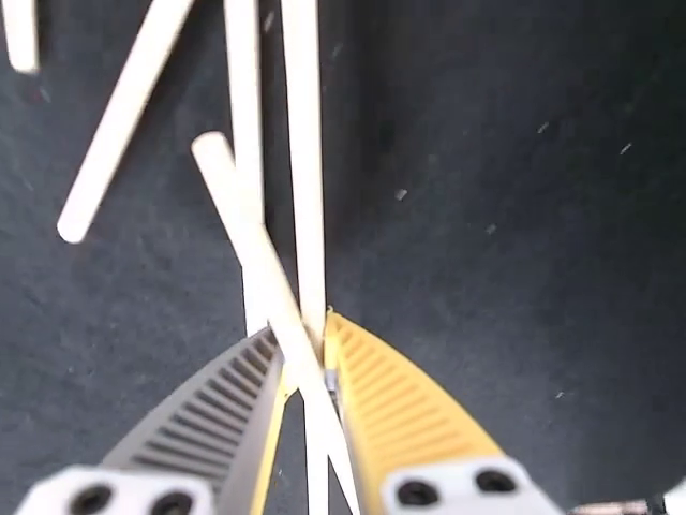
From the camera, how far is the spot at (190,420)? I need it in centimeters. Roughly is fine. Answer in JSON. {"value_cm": 9}
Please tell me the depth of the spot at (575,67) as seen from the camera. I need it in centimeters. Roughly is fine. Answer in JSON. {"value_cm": 11}
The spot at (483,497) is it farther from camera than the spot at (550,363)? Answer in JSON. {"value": false}
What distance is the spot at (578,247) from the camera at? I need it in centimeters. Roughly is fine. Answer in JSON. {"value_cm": 14}
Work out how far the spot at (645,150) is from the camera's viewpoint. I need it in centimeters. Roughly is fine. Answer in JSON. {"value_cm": 12}
